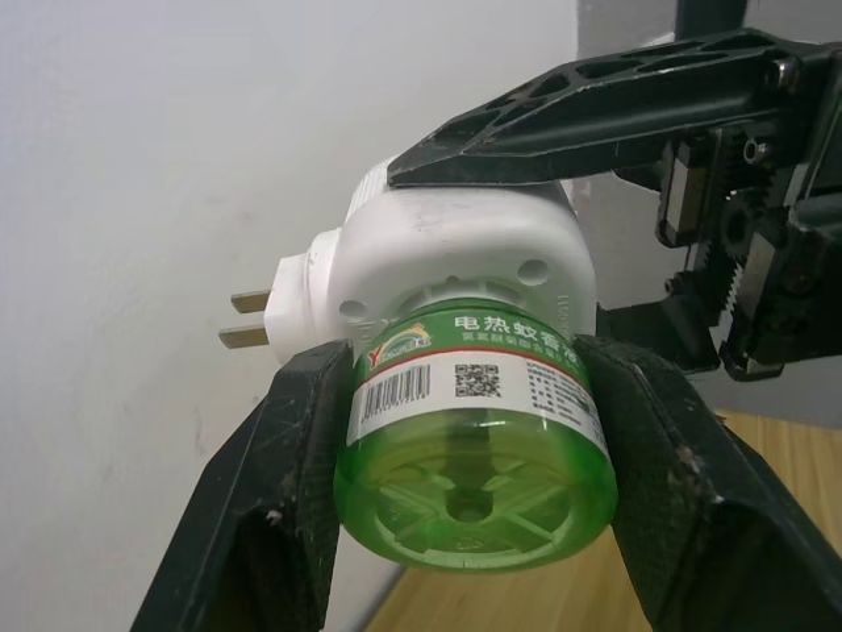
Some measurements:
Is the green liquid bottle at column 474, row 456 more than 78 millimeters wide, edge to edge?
No
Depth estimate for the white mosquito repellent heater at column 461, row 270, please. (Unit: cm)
9.1
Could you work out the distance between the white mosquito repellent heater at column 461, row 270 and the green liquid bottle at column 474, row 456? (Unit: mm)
35
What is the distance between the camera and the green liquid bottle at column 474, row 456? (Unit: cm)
6.7
